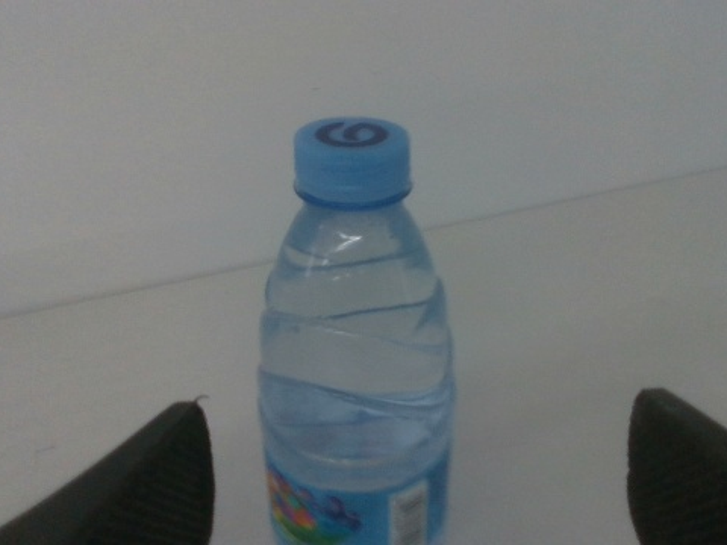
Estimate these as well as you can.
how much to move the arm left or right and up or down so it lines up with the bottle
The move is 1.1 cm to the left and 5.2 cm down.
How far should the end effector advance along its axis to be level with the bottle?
6.9 cm along the approach axis.
